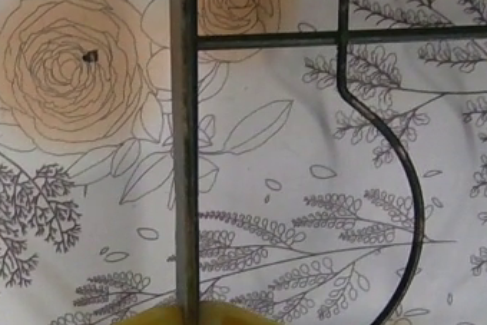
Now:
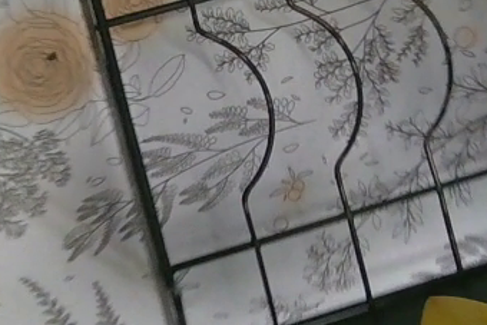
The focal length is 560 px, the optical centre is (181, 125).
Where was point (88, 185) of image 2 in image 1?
[100, 259]
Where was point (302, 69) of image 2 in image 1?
[459, 163]
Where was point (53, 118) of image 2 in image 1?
[71, 150]
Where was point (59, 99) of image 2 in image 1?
[87, 124]
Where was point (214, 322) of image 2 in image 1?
out of view
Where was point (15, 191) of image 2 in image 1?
out of view
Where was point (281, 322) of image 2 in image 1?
out of view
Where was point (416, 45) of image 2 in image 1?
out of view
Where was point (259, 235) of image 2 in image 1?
out of view
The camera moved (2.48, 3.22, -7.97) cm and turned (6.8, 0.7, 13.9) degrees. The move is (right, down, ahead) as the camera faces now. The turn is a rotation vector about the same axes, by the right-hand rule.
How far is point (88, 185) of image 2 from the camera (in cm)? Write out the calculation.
In image 1: (100, 259)
Lens distortion: small
Corrected for the turn = (100, 259) rotated by (-6.8, -0.7, -13.9) degrees = (134, 349)
Parallax in y = 349 - 185 = 164 px
Pixels from centre = 349 - 125 = 224 px
Depth = (focal length · move down - pixels from centre · move ahead) / parallax = (560 · 3.22 - 224 · (-7.97)) / 164 = (1803.2 - (-1785.28)) / 164 = 3588.48 / 164 = 21.9 cm
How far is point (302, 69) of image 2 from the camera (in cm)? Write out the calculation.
In image 1: (459, 163)
Lens distortion: small
Corrected for the turn = (459, 163) rotated by (-6.8, -0.7, -13.9) degrees = (462, 162)
Parallax in x = 462 - 302 = 160 px
Pixels from centre = 462 - 181 = 281 px
Depth = (focal length · move right - pixels from centre · move ahead) / parallax = (560 · 2.48 - 281 · (-7.97)) / 160 = (1388.8 - (-2239.57)) / 160 = 3628.37 / 160 = 22.7 cm
